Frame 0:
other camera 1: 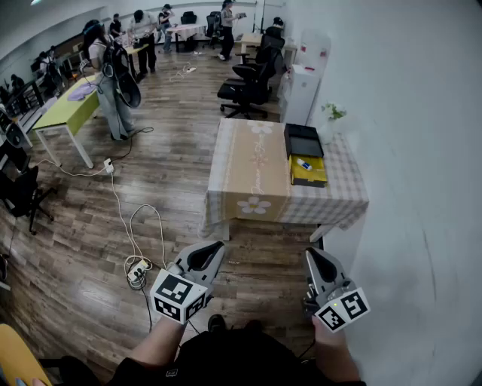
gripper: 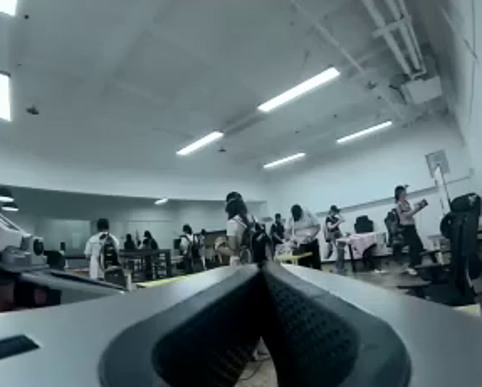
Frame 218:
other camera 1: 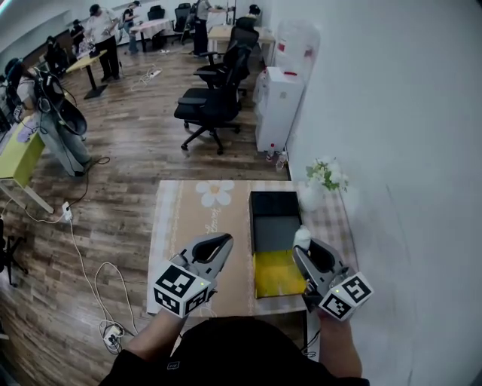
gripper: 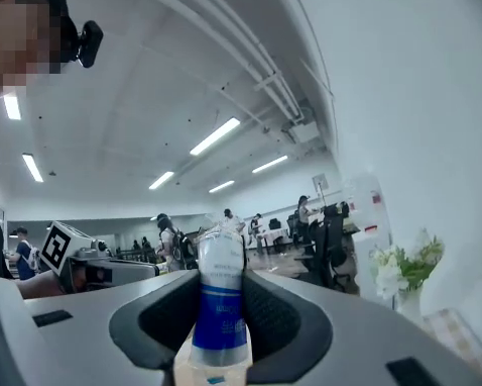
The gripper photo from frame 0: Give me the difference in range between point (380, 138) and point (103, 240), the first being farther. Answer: 2.18 meters
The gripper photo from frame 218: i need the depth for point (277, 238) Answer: 5.31 meters
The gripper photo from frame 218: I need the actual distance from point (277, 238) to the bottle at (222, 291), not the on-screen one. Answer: 5.61 meters
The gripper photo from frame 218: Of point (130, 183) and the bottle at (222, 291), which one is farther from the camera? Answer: point (130, 183)
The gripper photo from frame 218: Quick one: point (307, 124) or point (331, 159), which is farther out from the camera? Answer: point (331, 159)
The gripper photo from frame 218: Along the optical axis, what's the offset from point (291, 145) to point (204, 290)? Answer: -4.51 meters
